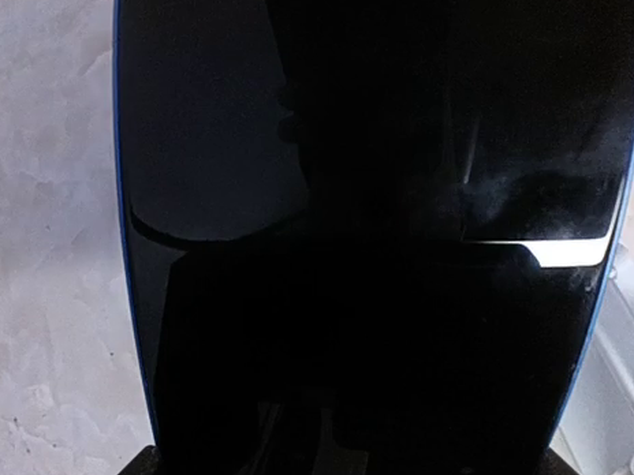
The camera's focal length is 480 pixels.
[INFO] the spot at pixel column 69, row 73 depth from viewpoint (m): 0.183
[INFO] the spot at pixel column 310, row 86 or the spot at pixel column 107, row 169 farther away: spot at pixel column 107, row 169
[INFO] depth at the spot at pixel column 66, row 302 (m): 0.187
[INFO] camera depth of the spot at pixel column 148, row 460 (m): 0.087
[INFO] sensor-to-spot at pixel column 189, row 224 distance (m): 0.064
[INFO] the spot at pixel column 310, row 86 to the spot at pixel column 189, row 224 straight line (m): 0.025
